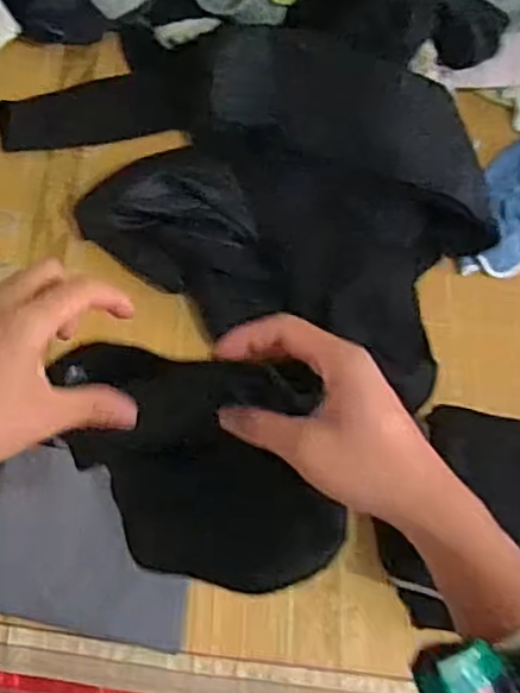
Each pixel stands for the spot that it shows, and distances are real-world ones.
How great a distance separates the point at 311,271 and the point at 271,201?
122mm

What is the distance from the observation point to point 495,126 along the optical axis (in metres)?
1.369

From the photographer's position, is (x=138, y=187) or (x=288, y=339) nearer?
(x=288, y=339)

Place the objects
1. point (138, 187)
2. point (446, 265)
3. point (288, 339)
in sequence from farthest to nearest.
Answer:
point (446, 265), point (138, 187), point (288, 339)

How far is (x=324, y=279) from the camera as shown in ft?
3.629

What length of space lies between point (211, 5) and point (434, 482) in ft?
3.604

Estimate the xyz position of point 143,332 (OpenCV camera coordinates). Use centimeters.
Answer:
(-17.4, -2.2, 103.7)

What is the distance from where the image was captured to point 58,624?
95.6cm

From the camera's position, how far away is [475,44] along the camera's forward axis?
1235mm

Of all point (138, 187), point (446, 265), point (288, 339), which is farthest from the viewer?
point (446, 265)

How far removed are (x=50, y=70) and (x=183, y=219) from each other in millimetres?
412

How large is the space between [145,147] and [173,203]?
0.176 m

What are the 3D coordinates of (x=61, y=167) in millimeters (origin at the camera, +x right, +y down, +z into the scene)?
(-343, -311, 1186)

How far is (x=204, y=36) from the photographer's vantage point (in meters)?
1.277

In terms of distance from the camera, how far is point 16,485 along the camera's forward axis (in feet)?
3.185

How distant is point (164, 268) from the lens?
115.2 cm

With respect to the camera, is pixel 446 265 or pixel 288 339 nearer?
pixel 288 339

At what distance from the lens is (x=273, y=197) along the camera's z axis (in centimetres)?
110.7

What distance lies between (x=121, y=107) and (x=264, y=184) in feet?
1.271

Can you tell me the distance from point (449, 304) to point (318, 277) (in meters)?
0.245

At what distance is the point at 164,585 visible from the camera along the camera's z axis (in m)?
0.984

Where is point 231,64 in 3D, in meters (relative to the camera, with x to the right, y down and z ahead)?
(-0.051, -0.458, 1.155)
